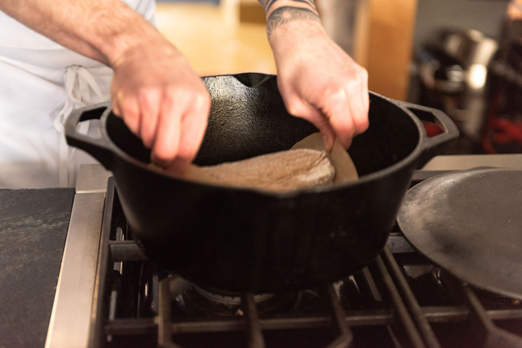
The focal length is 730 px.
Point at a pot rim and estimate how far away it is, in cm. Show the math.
Location: (292, 192)
Edge pixels: (117, 156), (419, 156)
Size in pixels = 419 - 117 = 302 px
Actual size ≈ 22.7 cm
Depth = focal length × actual size / size in pixels = 730 × 22.7 / 302 = 54.9 cm
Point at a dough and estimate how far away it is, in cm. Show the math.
Location: (282, 168)
Edge pixels: (152, 165), (353, 162)
Size in pixels = √((353 - 152)² + (165 - 162)²) = 201 px
Actual size ≈ 19.0 cm
Depth = focal length × actual size / size in pixels = 730 × 19.0 / 201 = 69.0 cm
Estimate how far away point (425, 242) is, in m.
0.637
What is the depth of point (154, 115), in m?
0.586
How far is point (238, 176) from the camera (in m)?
0.672
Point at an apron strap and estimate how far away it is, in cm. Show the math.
Location: (76, 99)
Edge pixels: (60, 186), (86, 68)
Size in pixels = √((86 - 60)² + (186 - 68)²) = 121 px
Actual size ≈ 15.3 cm
Depth = focal length × actual size / size in pixels = 730 × 15.3 / 121 = 92.3 cm
